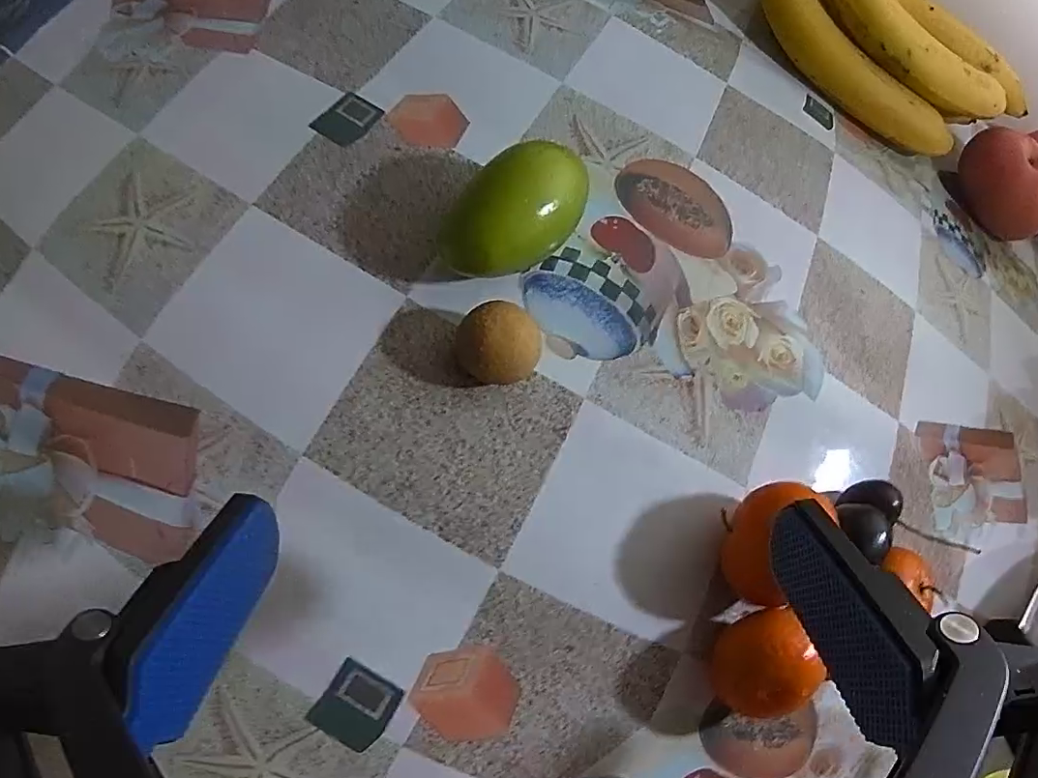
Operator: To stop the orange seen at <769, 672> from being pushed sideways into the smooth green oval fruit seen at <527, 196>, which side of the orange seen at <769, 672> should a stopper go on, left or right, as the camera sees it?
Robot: left
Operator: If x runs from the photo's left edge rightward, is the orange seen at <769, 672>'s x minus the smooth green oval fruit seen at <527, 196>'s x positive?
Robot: yes
